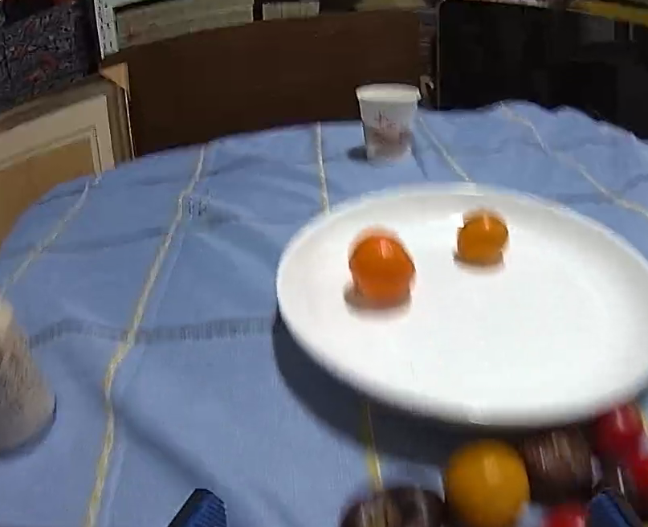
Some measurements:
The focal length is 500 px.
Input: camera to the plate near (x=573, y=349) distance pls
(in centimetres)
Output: 27.2cm
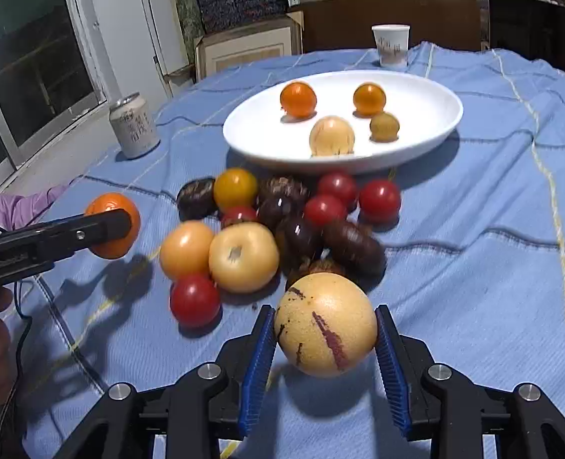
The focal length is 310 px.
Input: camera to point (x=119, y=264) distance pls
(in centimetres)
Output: 24.4cm
